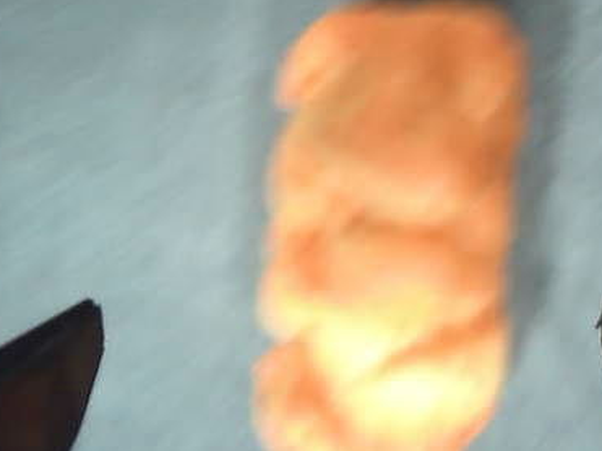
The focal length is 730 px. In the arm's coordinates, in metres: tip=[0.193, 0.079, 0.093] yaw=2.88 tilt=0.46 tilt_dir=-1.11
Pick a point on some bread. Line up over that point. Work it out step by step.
Bread: pixel (388, 247)
Where the gripper would land: (413, 272)
Offset right in the image ≈ -0.006 m
Offset up in the image ≈ 0.006 m
Image right, in the arm's axes = (cos(yaw), sin(yaw)) = (cos(2.88), sin(2.88)) = (-0.966, 0.259)
Image up, in the arm's axes = (-sin(yaw), cos(yaw)) = (-0.259, -0.966)
Move = offset right × image right + offset up × image up = -0.006 × (-0.966, 0.259) + 0.006 × (-0.259, -0.966) = (0.004, -0.007) m
New position = tip + move = (0.193, 0.079) + (0.004, -0.007) = (0.197, 0.072) m
Length of the move = √(0.004² + (-0.007)²) = 0.008 m
Lined up to begin with (within 0.02 m)? 0.008 < 0.02, so yes
